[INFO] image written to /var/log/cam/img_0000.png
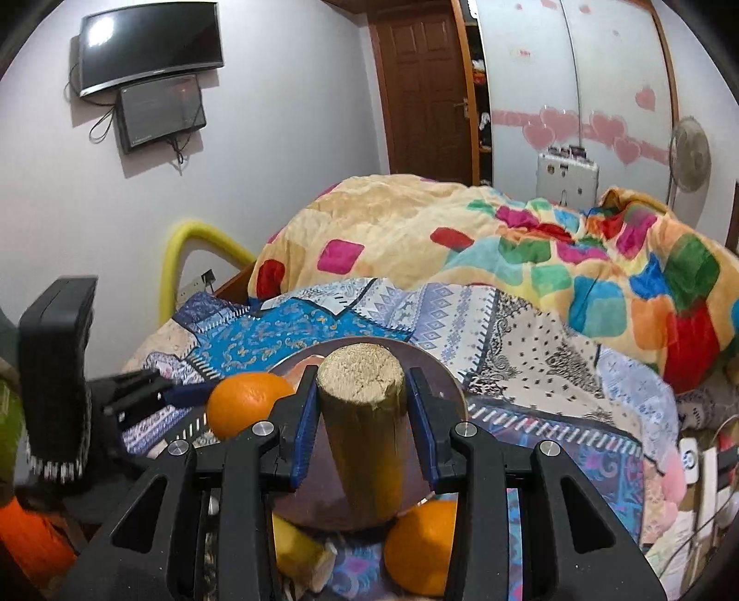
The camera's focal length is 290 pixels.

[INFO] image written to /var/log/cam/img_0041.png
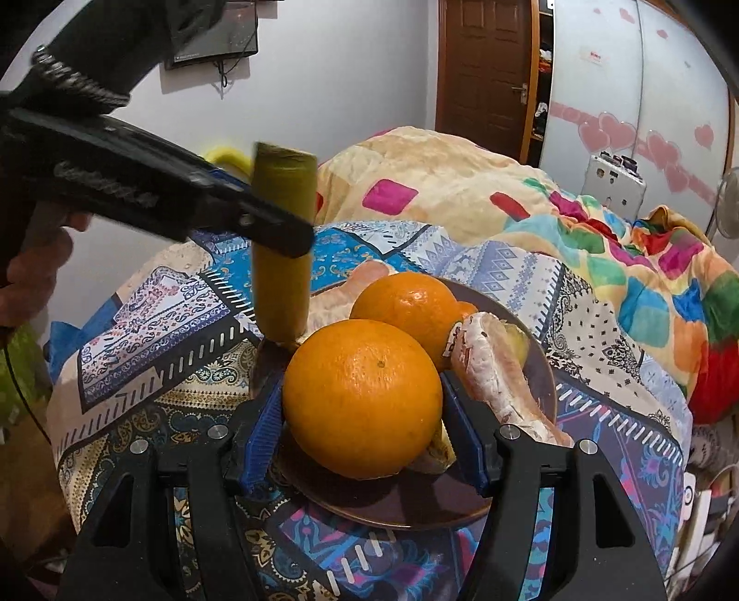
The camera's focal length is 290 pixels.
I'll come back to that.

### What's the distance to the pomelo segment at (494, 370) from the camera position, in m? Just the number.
0.111

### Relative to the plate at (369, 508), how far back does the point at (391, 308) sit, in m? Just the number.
0.041

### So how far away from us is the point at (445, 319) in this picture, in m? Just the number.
0.143

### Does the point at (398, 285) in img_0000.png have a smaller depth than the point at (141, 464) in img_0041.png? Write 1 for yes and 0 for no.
0

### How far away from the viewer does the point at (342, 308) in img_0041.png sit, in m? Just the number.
0.198

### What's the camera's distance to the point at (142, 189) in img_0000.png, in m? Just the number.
0.844

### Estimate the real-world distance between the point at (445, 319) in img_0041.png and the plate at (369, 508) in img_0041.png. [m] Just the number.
0.101

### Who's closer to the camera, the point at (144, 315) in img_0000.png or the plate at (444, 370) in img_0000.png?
plate at (444, 370) in img_0000.png

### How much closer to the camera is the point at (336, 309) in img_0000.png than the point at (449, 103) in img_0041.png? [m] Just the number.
1.534

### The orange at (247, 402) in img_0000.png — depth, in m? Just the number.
0.153

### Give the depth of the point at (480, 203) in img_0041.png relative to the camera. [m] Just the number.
0.448

